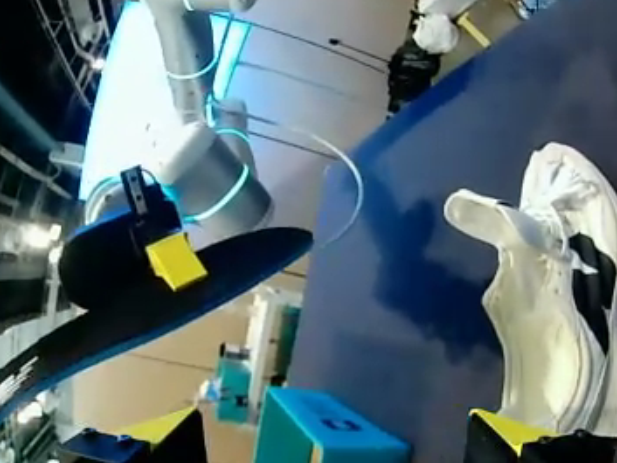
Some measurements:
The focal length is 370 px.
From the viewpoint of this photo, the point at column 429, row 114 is 26in away.
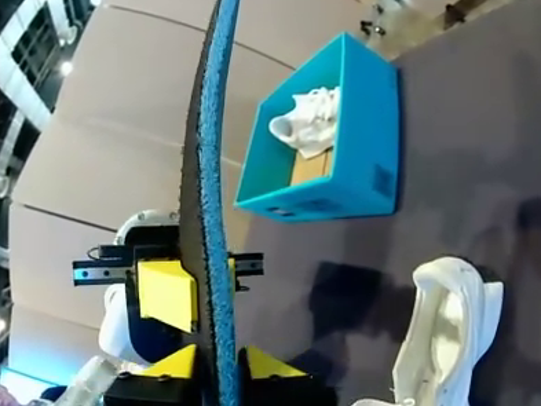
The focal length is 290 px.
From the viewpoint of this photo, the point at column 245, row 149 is 77in away.
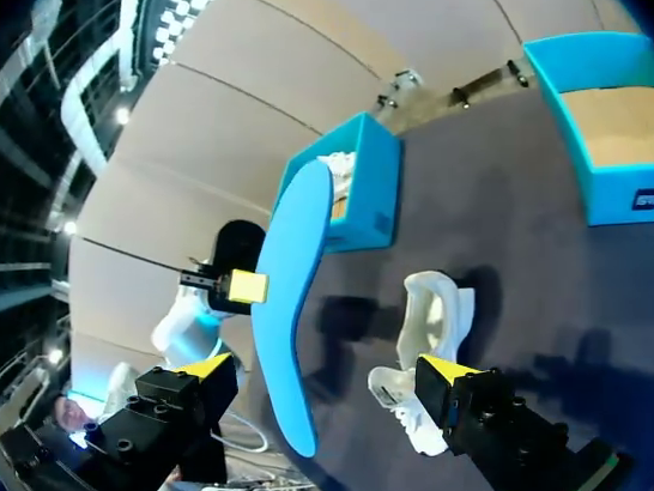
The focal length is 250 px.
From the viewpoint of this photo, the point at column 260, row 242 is 12in away.
